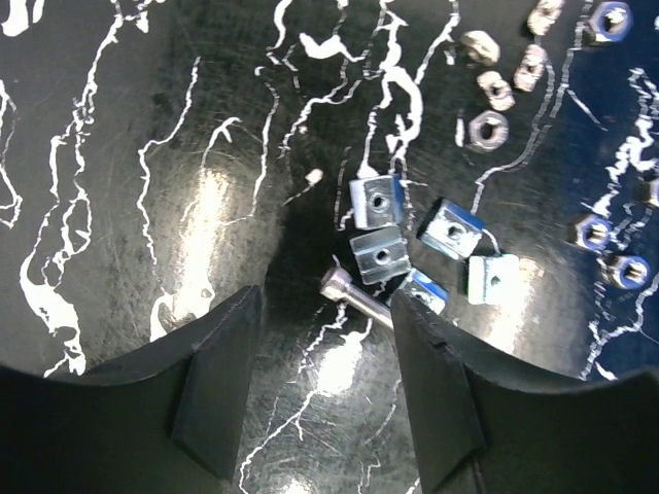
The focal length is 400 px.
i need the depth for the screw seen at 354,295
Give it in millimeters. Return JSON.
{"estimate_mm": 164}
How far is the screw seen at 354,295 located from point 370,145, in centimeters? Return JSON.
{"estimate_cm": 6.0}
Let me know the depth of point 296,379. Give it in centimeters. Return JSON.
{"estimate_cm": 17.3}
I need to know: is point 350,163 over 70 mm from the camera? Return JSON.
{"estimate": true}
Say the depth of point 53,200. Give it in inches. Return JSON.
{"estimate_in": 6.2}
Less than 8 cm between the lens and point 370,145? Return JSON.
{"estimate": false}
